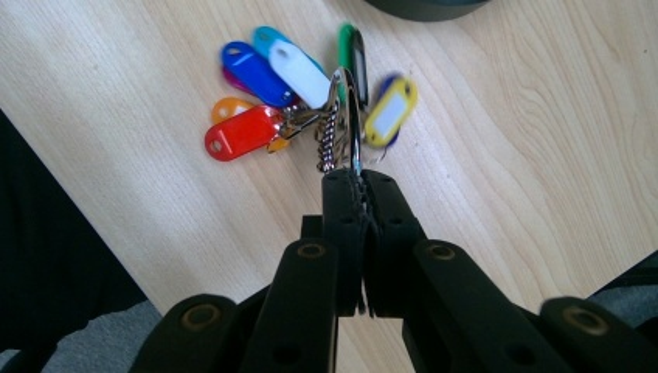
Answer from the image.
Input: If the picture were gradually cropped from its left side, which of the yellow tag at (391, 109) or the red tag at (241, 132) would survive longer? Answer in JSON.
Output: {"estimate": "the yellow tag"}
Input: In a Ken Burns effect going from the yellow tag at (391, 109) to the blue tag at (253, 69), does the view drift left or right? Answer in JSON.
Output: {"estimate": "left"}
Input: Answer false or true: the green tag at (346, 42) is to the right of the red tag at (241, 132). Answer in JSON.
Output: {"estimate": "true"}
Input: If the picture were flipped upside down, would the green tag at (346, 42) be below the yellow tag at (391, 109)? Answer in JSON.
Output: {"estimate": "yes"}
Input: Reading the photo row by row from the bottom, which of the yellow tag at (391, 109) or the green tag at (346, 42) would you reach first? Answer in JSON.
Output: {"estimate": "the yellow tag"}
